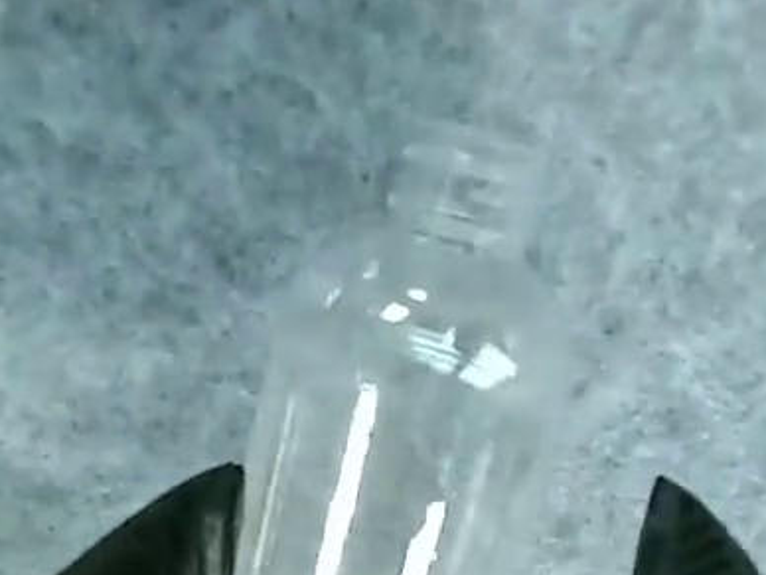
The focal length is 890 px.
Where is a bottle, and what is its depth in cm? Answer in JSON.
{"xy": [415, 382], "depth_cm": 14.3}
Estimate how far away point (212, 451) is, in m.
0.149
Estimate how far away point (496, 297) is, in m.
0.143
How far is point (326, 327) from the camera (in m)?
0.143
